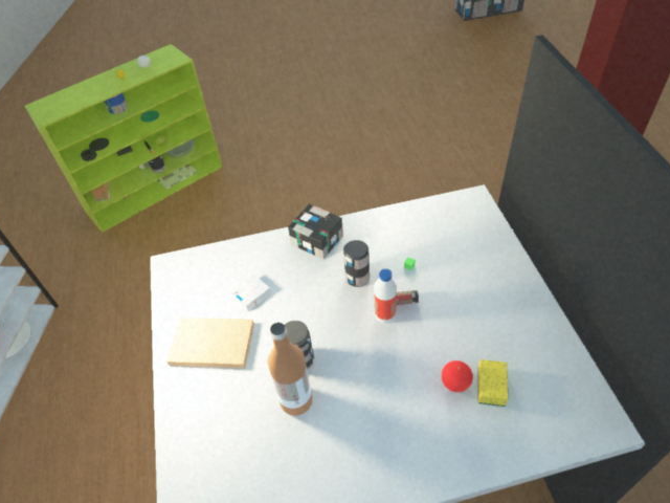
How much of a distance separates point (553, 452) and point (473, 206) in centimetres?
73.6

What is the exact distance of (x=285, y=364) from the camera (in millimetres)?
1095

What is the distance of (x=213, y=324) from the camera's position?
1.397 metres

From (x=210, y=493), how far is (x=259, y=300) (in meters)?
0.481

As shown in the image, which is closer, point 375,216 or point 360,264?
point 360,264

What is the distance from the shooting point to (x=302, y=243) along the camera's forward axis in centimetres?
154.6

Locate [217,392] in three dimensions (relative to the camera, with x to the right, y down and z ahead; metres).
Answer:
(-0.275, 0.329, 1.299)

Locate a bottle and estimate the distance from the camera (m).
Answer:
[289, 373], 1.106 m

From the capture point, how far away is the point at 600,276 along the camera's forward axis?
1.305 m

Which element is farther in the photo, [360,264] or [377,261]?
[377,261]

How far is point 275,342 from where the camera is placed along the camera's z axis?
41.61 inches

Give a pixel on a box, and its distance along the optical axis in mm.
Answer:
(315, 231), 1511 mm

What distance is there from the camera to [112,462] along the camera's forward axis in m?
2.068

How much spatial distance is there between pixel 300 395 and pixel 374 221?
24.37 inches

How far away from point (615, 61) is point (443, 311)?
1.288m

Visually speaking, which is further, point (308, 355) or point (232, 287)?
point (232, 287)

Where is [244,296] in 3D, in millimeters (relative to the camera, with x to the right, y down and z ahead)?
(-235, 116, 1441)

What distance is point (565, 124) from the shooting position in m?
1.309

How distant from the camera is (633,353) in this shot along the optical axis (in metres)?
1.240

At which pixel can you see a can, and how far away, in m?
[356,263], 1.392 m

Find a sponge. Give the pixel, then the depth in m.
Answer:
(493, 383), 1.226 m
